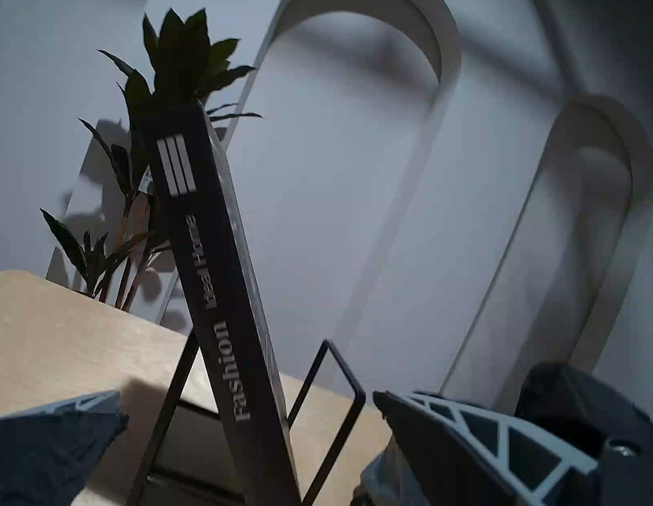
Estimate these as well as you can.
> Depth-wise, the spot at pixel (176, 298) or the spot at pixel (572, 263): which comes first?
spot at pixel (176, 298)
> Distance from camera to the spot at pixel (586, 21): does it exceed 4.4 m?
No.
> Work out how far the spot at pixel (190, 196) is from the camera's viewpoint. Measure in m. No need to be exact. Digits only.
0.2
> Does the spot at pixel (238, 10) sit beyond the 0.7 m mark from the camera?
Yes.
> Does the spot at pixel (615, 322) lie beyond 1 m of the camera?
Yes.
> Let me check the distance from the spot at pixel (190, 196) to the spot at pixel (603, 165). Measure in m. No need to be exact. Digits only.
2.5
